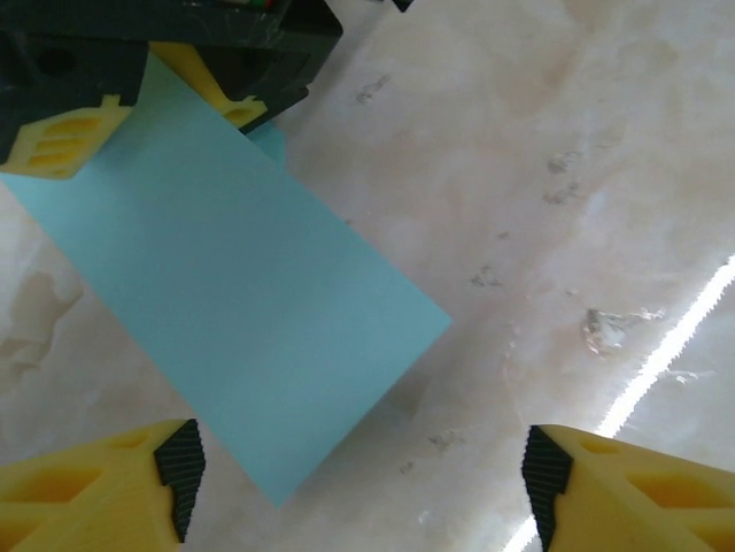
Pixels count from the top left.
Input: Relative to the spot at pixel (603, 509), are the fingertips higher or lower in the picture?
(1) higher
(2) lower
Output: 1
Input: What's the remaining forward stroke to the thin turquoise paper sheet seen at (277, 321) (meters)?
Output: 0.030 m.
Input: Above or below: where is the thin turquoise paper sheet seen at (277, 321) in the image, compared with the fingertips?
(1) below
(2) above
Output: 2
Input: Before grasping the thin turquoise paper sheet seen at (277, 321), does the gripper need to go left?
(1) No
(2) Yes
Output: 2
